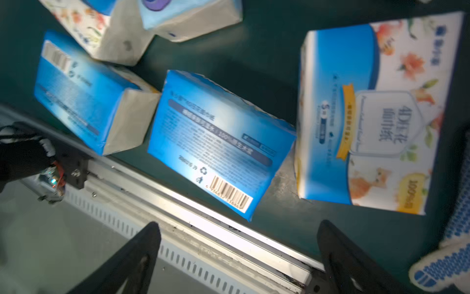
Question: If x were measured leftward from the right edge, which of the floral pack at 376,70 and the image centre would have the higher x, the object or the centre?
Answer: the centre

Question: Which of the blue barcode pack at 226,144 or the floral pack at 376,70 could be slid left, as the camera sees it, without getting any closer to the other?
Answer: the blue barcode pack

